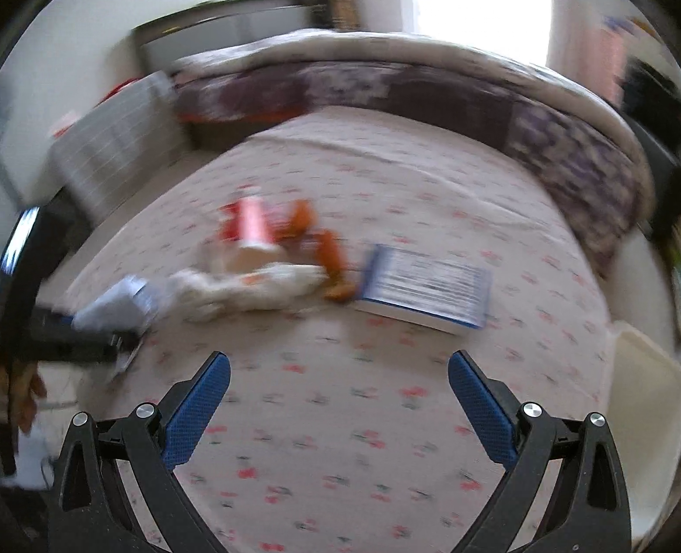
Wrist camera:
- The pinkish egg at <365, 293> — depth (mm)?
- not visible
- Estimate depth: the bed at <384, 387>. (in mm)
- 171 millimetres
- dist point <219, 455> to point <374, 283> (mm)?
- 174 millimetres
- Estimate depth: point <319, 306>. (in mm)
- 214 millimetres
